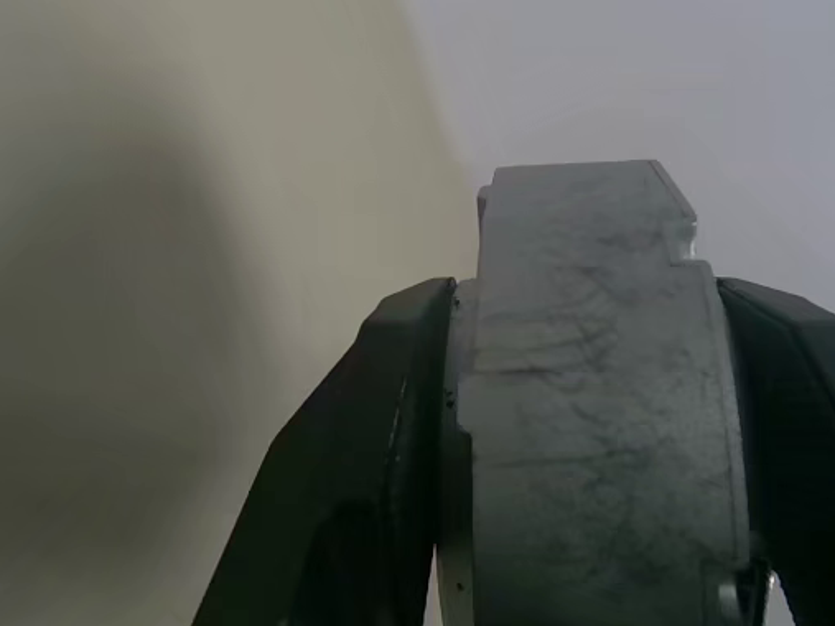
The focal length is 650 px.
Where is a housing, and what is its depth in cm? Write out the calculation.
Position in the image: (595, 389)
Opposite edges: (459, 413), (734, 391)
Size in the image = sqrt((734 - 459)**2 + (413 - 391)**2) = 276 px
Real size ~ 2.9 cm
Depth = focal length * real size / size in the image = 650 * 2.9 / 276 = 6.8 cm
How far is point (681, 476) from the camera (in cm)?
6.4
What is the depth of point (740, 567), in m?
0.06
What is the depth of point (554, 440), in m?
0.07
